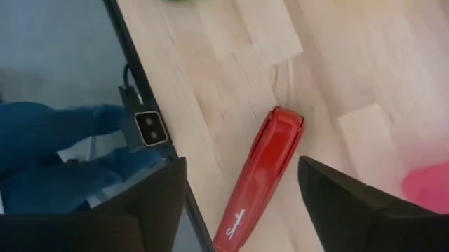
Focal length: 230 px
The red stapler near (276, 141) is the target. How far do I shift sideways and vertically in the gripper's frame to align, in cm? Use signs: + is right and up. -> (4.1, -3.4)
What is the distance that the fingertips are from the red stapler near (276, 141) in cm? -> 11.8
